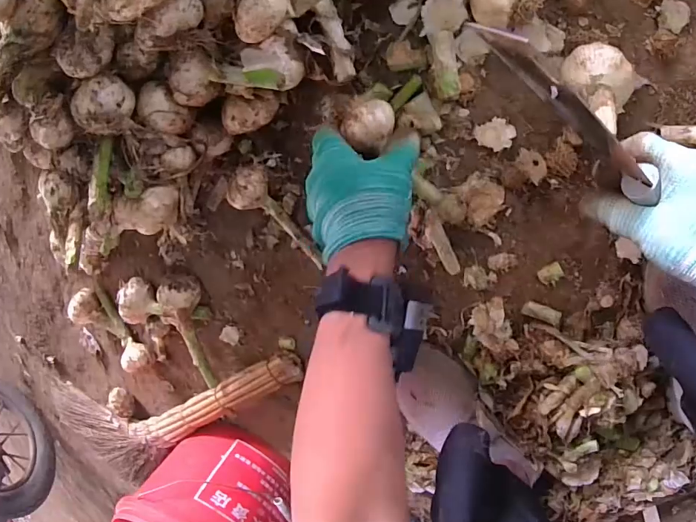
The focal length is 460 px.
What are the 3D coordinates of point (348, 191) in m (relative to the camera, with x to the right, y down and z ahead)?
(0.000, -0.047, 0.312)

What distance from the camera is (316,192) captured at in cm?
32.7

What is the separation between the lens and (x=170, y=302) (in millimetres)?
522

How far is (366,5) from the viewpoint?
1.101ft

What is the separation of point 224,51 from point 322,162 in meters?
0.13

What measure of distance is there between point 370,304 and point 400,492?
126 mm

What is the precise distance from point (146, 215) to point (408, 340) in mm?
266

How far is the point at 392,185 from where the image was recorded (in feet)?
1.03

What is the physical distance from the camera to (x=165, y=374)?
26.23 inches

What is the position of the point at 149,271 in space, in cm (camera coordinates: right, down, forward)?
(-27.5, 2.0, 58.3)

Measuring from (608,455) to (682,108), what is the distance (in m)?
0.41

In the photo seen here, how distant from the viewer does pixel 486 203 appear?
37.0cm

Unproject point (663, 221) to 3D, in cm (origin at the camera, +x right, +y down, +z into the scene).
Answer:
(16.9, -1.9, 20.4)

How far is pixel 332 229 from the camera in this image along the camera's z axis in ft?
1.05

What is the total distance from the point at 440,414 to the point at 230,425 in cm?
36.5

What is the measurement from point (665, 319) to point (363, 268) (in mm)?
212

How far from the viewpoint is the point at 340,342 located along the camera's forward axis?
28.4cm

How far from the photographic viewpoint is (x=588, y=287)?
1.242 ft
